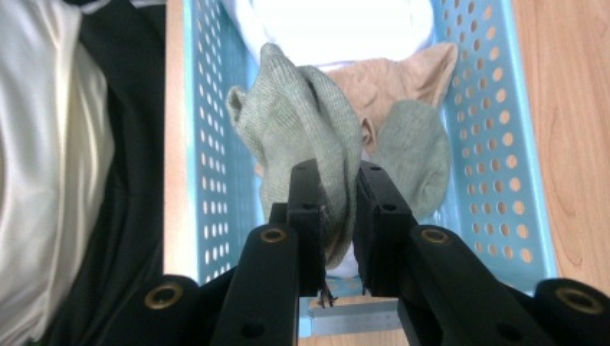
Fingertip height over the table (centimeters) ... 15.2
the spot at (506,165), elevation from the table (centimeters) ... 6.4
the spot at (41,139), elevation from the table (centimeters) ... 2.6
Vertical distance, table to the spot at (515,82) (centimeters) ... 8.2
